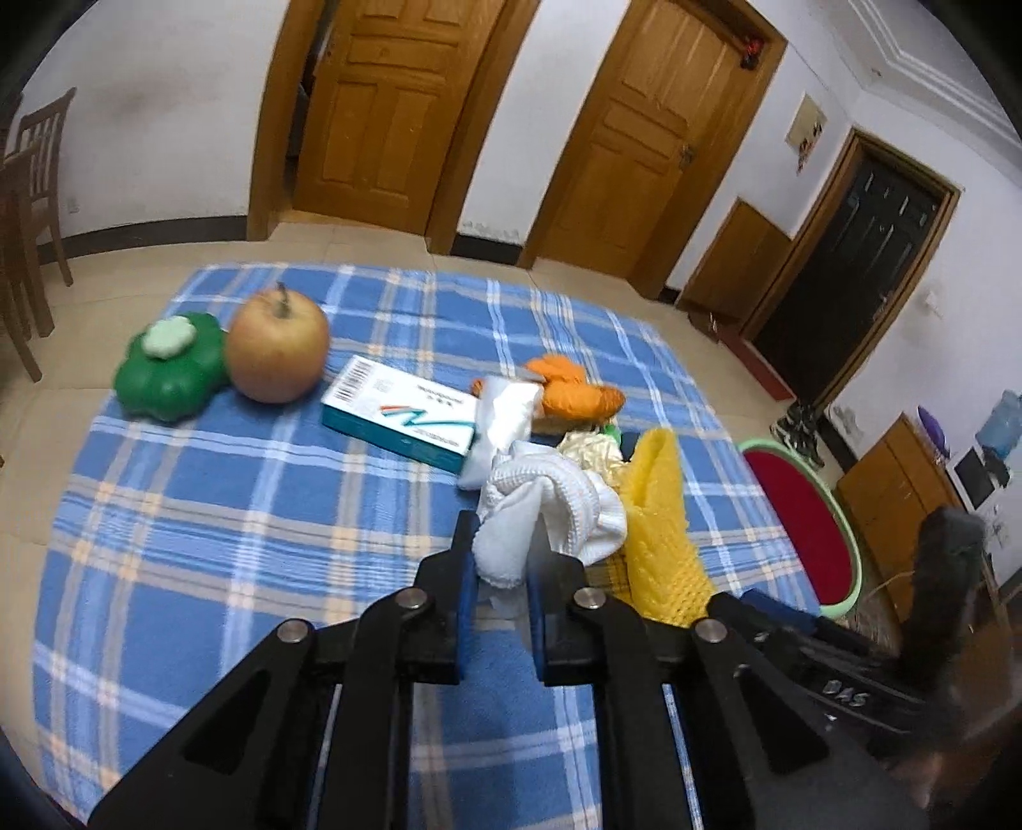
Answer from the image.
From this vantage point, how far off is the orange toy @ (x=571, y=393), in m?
It's roughly 0.247m from the lens.
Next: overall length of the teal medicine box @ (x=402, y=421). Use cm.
My estimate is 9.2cm.
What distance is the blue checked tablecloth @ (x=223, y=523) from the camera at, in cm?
About 15.5cm from the camera.
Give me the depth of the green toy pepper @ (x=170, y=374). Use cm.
Depth: 16.9cm.
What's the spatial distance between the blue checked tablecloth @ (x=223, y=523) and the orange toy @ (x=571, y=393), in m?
It comes to 0.216m.
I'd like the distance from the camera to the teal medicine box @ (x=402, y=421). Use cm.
Approximately 21.8cm.
